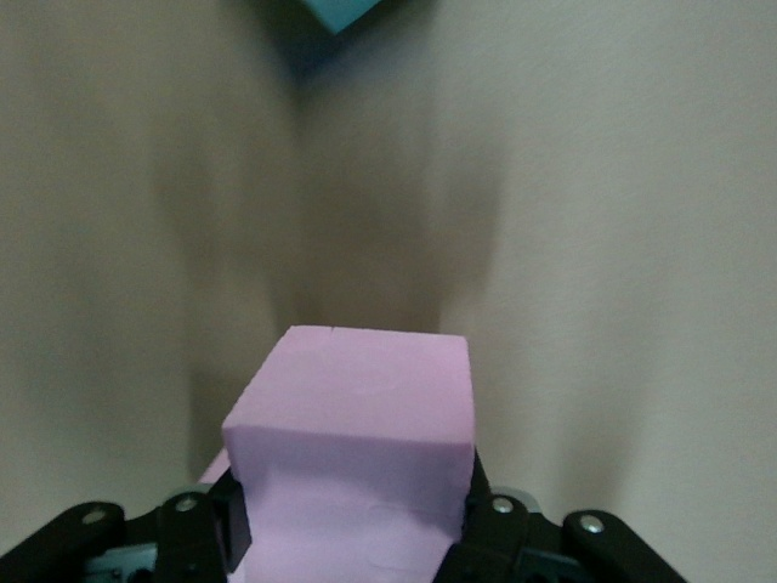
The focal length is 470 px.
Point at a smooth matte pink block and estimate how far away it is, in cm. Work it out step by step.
Location: (349, 434)
Endpoints: (228, 454), (472, 454)
Size in pixels = 472 - 228 = 244 px
Physical size ≈ 6.2 cm
Depth = focal length × physical size / size in pixels = 470 × 6.2 / 244 = 11.9 cm
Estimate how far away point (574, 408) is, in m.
0.219
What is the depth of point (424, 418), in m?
0.121
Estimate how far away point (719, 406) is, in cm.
21.1
